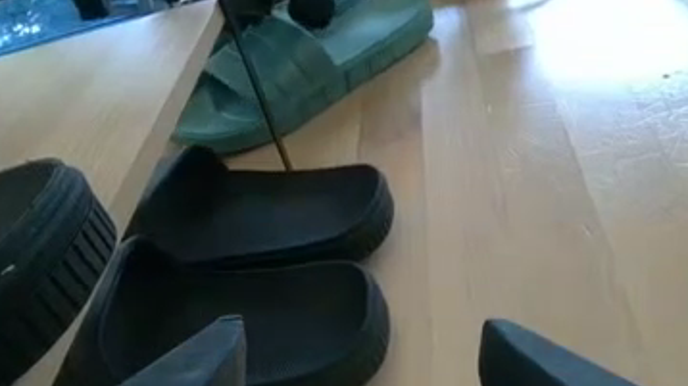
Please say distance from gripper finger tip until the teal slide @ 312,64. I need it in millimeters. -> 413
